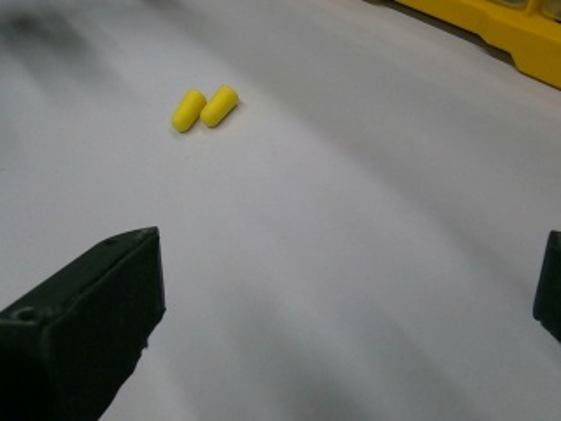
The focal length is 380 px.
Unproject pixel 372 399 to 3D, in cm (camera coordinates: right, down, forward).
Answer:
(3.0, 6.2, 12.2)

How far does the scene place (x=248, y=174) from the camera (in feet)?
0.63

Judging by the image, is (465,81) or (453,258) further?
(465,81)

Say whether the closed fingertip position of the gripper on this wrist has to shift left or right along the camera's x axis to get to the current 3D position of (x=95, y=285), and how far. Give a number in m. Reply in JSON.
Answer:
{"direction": "left", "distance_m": 0.049}

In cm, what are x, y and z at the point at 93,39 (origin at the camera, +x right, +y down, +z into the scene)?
(-14.2, -13.1, 30.1)

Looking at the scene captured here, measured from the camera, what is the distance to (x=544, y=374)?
117mm

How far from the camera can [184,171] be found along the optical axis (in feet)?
0.65

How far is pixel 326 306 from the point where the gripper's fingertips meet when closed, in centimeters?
4.4

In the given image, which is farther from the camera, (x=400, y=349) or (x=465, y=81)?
(x=465, y=81)

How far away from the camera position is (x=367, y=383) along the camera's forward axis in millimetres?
125

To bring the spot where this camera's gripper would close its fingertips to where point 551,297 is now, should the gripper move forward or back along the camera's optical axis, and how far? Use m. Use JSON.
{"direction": "back", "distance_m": 0.039}

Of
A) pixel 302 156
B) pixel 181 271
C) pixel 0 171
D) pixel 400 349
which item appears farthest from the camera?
pixel 0 171

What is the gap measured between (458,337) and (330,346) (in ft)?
0.15

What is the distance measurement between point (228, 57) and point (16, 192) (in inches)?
5.83

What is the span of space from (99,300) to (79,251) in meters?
0.12

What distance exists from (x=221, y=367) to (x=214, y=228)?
0.201 feet

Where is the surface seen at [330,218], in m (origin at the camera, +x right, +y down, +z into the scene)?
(0.022, 0.004, 0.168)

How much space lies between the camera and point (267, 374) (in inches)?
5.21

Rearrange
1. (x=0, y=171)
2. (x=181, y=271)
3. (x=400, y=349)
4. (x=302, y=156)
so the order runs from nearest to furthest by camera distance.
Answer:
(x=400, y=349) → (x=181, y=271) → (x=302, y=156) → (x=0, y=171)

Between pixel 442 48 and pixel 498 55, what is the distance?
33 mm

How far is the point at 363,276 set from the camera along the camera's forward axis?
0.15m

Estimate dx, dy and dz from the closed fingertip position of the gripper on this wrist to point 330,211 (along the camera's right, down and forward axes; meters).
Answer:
(0.005, -0.006, 0.059)

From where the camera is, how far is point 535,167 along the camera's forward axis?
0.17 meters

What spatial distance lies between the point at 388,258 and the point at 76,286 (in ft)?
0.38

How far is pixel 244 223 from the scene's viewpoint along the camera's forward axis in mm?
173

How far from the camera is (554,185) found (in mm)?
160

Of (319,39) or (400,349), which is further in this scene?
(319,39)
